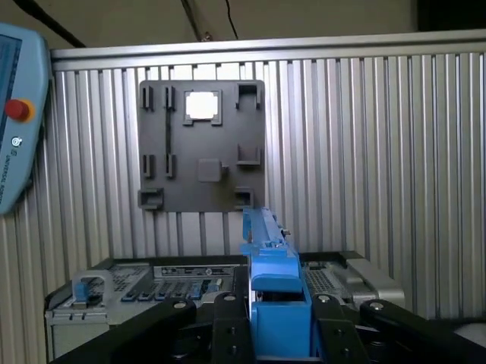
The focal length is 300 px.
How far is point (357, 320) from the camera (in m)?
0.115
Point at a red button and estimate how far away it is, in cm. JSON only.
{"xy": [16, 108], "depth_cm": 45.6}
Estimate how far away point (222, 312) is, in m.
0.108
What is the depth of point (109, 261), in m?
0.497
